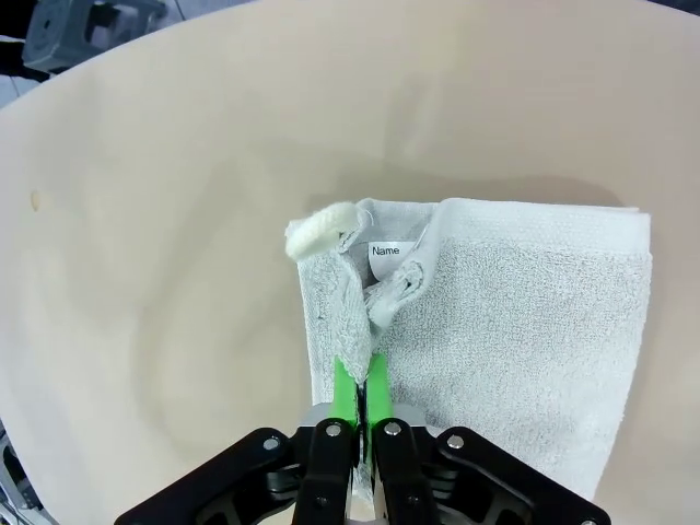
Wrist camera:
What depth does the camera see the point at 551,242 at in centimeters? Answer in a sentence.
The point at 551,242 lies at roughly 16.1 centimetres from the camera.

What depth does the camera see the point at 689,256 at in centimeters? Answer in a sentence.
The point at 689,256 lies at roughly 15.7 centimetres from the camera.

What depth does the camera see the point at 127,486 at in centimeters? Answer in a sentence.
The point at 127,486 lies at roughly 31.9 centimetres from the camera.

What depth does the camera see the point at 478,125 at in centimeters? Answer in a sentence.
The point at 478,125 lies at roughly 17.4 centimetres from the camera.

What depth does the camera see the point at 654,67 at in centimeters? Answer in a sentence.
The point at 654,67 lies at roughly 14.1 centimetres from the camera.

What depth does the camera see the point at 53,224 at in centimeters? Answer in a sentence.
The point at 53,224 lies at roughly 25.9 centimetres from the camera.

